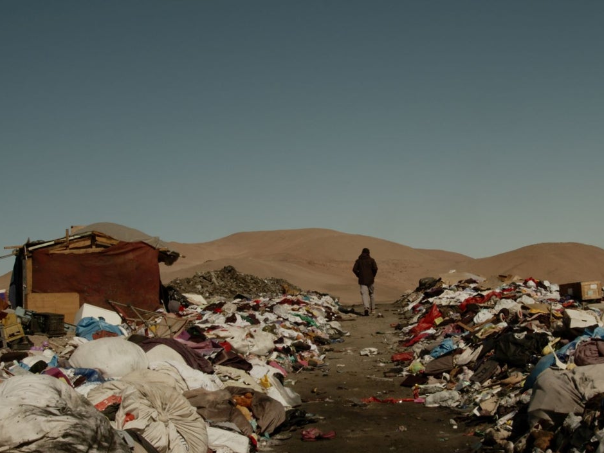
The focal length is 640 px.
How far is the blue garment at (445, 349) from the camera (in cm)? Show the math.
Opposite edges: (431, 357), (454, 340)
Physical size ~ 42.1 cm
Size in pixels = sqrt((454 - 431)**2 + (357 - 340)**2) = 29 px
Depth = focal length * physical size / size in pixels = 640 * 42.1 / 29 = 929.1 cm
